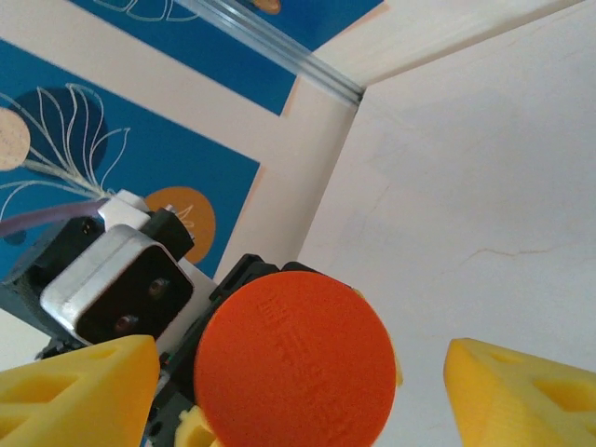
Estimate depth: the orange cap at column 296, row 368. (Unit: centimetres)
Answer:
8.7
